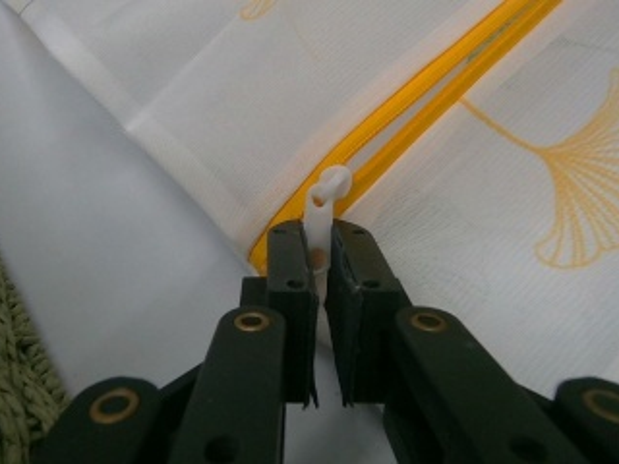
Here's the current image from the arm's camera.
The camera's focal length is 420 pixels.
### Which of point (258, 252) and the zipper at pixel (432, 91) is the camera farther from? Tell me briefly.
the zipper at pixel (432, 91)

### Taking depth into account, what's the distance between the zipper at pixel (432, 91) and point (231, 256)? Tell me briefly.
About 8.1 cm apart.

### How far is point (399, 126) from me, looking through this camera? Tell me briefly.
About 12.9 cm.

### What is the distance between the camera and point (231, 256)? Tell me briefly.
Depth: 12.4 cm.

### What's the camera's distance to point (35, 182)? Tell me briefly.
That's 15.0 cm.

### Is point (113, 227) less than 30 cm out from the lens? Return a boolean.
True

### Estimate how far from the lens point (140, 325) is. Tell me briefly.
Roughly 12.0 cm from the viewpoint.

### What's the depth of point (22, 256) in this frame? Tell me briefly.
Roughly 13.5 cm from the viewpoint.

